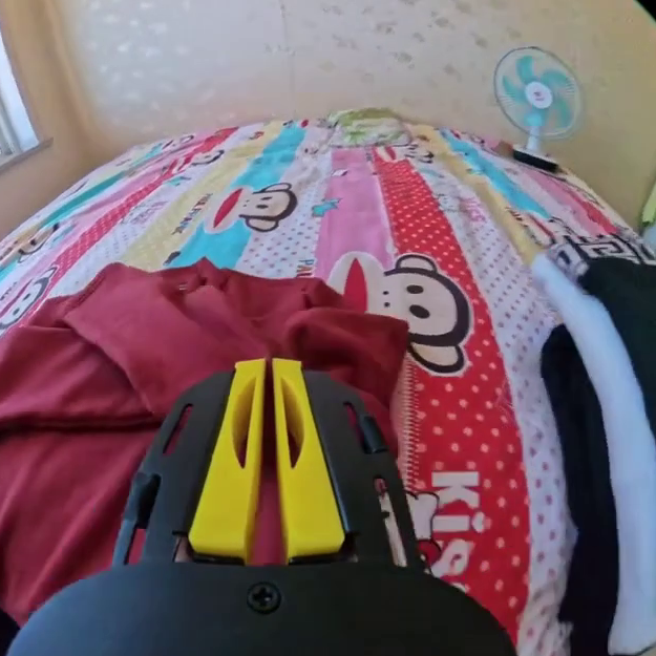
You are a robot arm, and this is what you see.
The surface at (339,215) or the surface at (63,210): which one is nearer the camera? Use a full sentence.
When the surface at (339,215) and the surface at (63,210) are compared by distance to the camera, the closer is the surface at (339,215).
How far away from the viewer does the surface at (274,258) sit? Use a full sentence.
From the look of it, the surface at (274,258) is 16.6 in from the camera.
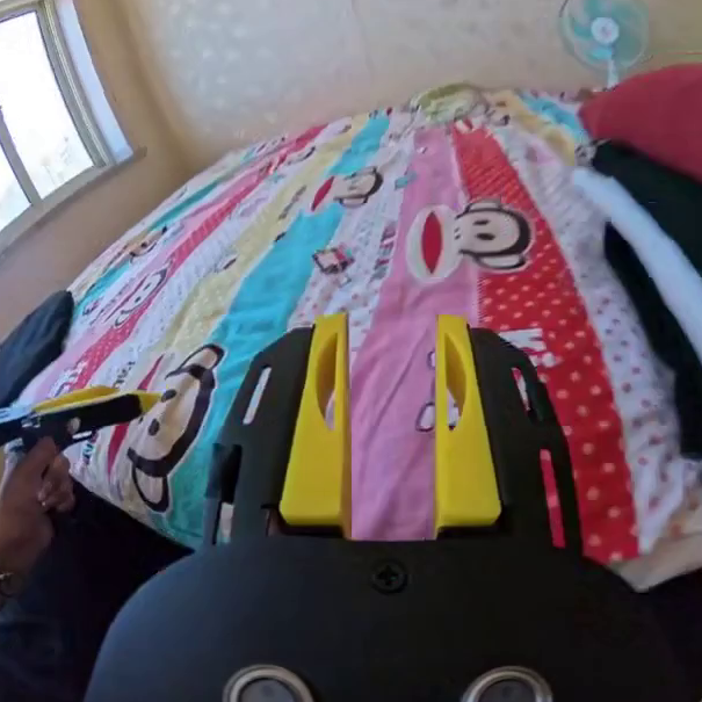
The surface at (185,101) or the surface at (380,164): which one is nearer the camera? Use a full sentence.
When the surface at (185,101) and the surface at (380,164) are compared by distance to the camera, the closer is the surface at (380,164).
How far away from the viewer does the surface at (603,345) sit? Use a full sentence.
From the look of it, the surface at (603,345) is 9.1 in from the camera.
